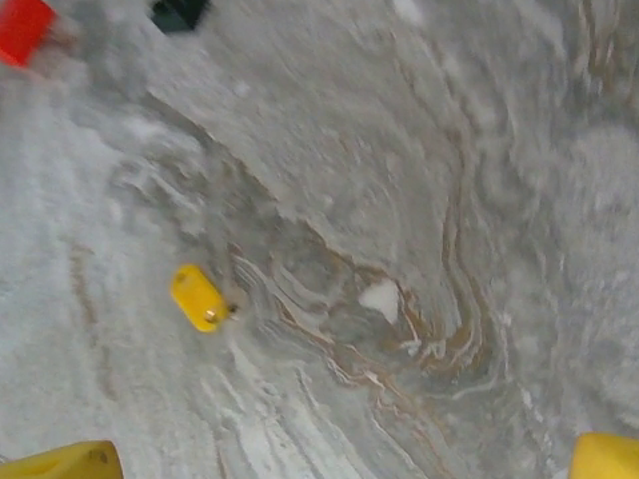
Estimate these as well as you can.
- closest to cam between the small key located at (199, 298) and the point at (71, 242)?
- the small key located at (199, 298)
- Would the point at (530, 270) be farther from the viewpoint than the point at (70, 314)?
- nope
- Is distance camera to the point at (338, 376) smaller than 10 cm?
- nope
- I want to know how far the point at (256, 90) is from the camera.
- 33.8 cm
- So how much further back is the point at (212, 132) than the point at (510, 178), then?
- 9.8 cm
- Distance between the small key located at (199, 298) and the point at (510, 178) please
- 17.3 cm
